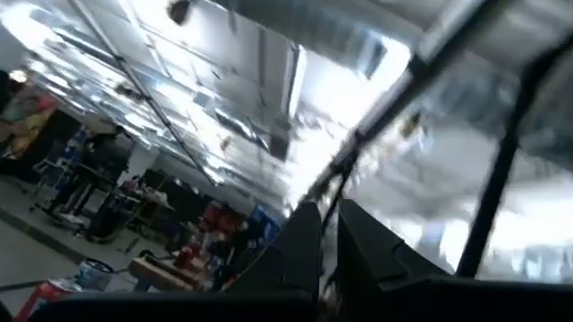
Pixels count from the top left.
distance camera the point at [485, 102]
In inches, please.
~90.4in
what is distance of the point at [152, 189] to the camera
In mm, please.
~5437mm
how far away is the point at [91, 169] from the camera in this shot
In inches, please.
~211.2in
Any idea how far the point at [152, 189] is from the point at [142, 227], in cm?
~57.2cm
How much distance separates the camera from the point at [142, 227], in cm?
~533.0cm
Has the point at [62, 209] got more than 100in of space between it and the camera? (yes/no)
Yes
